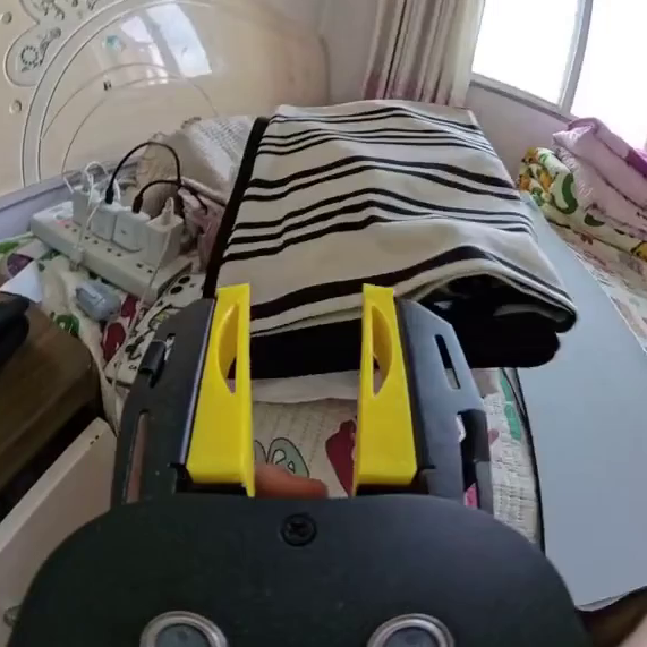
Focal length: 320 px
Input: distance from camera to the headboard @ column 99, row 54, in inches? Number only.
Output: 18.4
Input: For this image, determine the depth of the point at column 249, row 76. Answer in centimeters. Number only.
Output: 98.6
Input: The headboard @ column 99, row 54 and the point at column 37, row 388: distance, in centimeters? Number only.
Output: 78.5
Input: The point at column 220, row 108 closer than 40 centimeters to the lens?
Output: no
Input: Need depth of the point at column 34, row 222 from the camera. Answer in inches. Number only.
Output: 15.9
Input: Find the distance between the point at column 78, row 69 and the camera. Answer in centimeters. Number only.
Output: 44.2
